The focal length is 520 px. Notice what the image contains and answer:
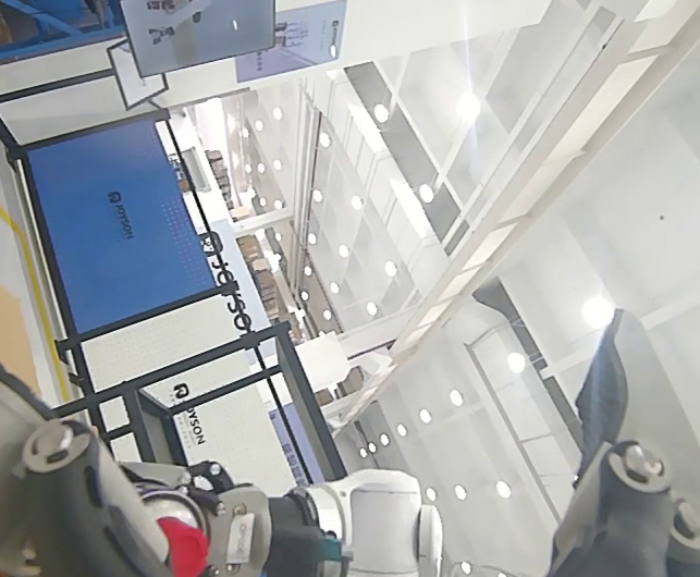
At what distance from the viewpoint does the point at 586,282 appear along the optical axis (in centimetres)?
533.1

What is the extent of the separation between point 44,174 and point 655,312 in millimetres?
5223

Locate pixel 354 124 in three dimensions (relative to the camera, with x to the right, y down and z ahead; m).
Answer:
(0.049, -1.820, 5.802)

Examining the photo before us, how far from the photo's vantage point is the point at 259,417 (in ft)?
10.492

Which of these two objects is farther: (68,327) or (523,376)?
(523,376)

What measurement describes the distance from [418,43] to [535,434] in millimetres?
4202

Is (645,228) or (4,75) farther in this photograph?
(645,228)

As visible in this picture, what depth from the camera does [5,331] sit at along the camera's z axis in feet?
1.483

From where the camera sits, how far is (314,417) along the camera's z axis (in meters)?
1.089

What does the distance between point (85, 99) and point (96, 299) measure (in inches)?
54.56

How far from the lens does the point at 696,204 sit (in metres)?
4.468

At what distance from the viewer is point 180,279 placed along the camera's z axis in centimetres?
345.7

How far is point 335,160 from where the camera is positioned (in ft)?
20.452

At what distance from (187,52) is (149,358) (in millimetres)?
1812

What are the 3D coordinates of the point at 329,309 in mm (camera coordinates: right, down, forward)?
(-251, 260, 6357)

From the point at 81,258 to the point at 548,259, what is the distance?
4.564m

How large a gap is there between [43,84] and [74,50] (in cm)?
29.6

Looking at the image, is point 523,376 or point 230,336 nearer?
point 230,336

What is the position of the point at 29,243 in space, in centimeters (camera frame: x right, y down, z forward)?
(-204.7, -28.9, 330.8)

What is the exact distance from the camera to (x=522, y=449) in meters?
5.787

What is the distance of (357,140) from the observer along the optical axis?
5.868 metres
